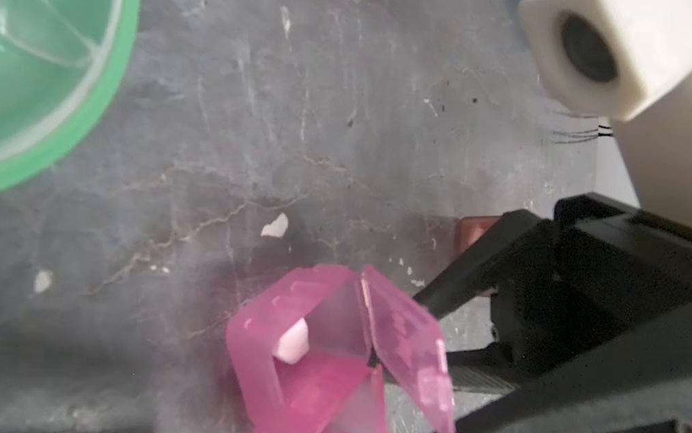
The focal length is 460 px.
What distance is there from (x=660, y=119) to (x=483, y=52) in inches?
6.34

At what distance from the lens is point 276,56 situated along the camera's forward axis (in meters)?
0.13

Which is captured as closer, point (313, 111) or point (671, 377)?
point (671, 377)

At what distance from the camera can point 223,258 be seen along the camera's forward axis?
0.373ft

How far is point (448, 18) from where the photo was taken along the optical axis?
9.17 inches

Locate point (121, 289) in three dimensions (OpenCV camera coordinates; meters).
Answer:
(-0.047, 0.014, 0.089)

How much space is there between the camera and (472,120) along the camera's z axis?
266 millimetres

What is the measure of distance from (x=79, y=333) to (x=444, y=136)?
0.19 metres

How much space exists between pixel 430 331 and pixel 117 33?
0.08m

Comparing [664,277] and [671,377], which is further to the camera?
[664,277]

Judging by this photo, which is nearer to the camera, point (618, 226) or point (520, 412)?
point (520, 412)

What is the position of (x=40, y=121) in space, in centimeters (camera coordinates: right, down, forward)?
(-4.4, -1.3, 6.1)

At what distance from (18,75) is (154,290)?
1.89 inches

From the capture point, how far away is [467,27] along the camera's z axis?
0.25 m

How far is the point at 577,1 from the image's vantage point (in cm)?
10.9

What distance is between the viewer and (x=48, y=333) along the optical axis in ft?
0.25

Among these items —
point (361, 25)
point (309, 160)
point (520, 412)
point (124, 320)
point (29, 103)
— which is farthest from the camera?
point (361, 25)

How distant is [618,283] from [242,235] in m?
0.11

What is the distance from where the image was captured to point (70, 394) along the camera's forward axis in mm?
80

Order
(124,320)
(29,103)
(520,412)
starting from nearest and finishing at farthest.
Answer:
1. (29,103)
2. (124,320)
3. (520,412)

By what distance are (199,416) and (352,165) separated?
9.3 centimetres

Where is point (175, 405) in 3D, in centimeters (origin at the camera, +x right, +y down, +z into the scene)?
(-4.0, 4.2, 10.1)

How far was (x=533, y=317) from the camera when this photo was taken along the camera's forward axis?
0.549 feet
